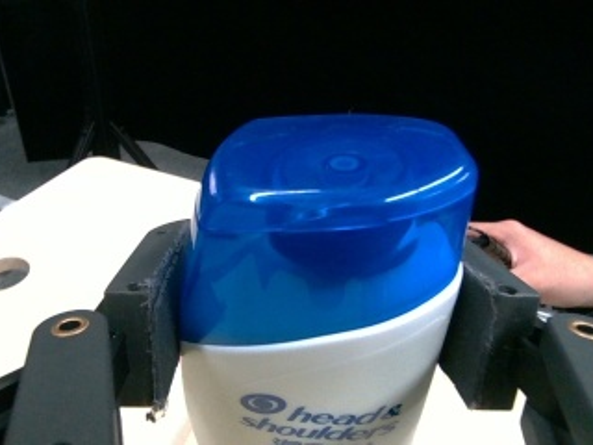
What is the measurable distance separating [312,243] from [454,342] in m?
0.04

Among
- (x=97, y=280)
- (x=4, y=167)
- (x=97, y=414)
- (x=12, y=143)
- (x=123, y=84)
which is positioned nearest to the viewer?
(x=97, y=414)

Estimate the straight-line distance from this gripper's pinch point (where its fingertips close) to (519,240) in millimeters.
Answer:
315

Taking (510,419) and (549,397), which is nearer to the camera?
(549,397)

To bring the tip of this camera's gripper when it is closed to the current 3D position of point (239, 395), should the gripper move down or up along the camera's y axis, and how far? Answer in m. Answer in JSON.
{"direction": "down", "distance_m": 0.026}

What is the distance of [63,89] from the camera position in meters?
1.36

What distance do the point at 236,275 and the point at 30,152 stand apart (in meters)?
1.72

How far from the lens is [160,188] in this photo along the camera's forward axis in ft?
1.76

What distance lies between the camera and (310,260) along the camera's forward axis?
0.07 meters

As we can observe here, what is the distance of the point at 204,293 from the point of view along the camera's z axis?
7.2 centimetres

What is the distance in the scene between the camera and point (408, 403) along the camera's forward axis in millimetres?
84

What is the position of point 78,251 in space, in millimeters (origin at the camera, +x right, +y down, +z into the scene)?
(-237, 31, 420)

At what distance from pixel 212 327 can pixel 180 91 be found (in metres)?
1.35

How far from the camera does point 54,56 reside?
4.217 feet

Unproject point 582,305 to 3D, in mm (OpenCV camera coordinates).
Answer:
(241, 70, 357)

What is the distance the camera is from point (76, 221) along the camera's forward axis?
457mm

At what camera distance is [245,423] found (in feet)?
0.26

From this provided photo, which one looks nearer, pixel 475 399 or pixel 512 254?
pixel 475 399

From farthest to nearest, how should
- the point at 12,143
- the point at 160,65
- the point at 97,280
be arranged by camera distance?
the point at 12,143 > the point at 160,65 > the point at 97,280

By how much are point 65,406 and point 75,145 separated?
1701 mm

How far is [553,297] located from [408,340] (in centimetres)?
33.9

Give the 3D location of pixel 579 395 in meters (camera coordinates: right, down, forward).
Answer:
(0.037, 0.023, 0.056)

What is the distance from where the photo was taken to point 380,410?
0.263ft

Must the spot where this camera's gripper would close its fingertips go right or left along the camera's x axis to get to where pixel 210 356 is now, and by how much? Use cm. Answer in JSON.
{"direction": "left", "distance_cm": 1.7}

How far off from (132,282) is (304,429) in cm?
4.3

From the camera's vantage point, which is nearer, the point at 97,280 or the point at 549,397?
the point at 549,397

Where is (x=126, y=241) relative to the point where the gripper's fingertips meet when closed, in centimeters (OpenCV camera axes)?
(-19.4, 1.5, 32.9)
